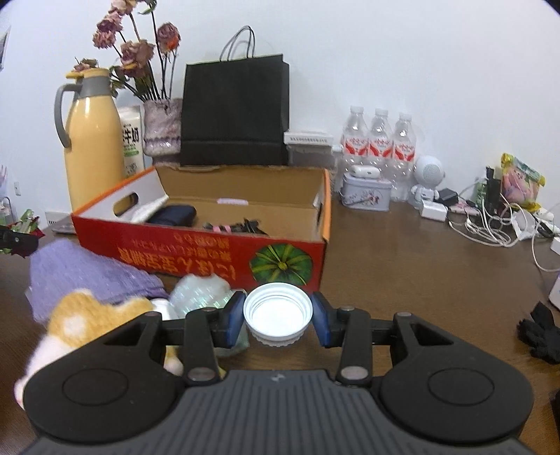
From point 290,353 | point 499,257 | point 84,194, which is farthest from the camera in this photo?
point 84,194

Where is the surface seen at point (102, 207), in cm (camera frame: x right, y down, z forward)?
(-26.4, -4.1, 32.2)

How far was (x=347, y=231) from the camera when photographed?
1.378 feet

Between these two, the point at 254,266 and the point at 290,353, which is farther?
the point at 254,266

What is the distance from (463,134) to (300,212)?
527 mm

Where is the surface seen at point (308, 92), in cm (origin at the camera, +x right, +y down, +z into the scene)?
(7.3, -35.4, 58.3)

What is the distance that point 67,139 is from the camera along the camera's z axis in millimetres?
341

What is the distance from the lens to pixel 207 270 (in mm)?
259

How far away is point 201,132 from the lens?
56.3cm

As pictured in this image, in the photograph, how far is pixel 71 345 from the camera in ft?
0.377

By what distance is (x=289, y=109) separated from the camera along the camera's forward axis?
0.608 m

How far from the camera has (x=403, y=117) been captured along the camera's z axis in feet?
1.755

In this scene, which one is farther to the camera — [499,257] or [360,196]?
[360,196]

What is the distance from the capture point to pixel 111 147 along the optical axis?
1.361 ft

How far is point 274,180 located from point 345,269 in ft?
0.658

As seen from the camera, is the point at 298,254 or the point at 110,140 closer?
the point at 298,254

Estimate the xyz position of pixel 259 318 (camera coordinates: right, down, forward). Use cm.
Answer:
(-1.0, 4.3, 12.9)

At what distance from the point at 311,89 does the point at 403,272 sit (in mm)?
498

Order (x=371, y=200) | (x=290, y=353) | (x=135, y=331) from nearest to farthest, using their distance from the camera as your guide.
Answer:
(x=135, y=331) → (x=290, y=353) → (x=371, y=200)

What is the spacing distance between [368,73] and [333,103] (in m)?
0.125

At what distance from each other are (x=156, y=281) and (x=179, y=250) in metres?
0.042

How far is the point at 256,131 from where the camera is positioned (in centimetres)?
53.5

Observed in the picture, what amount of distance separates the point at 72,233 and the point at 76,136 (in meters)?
0.183
